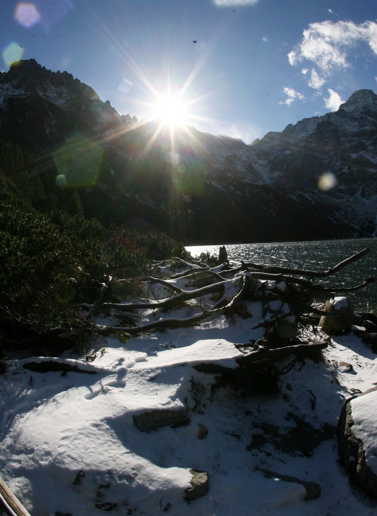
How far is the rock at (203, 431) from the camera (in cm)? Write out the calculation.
Opposite edges: (202, 423), (201, 439)
Real size ~ 29.7 cm
Size in pixels = sqrt((202 - 201)**2 + (439 - 423)**2) = 16 px
Focal length ~ 300 px
Distance from the camera = focal length * real size / size in pixels = 300 * 29.7 / 16 = 556.9 cm
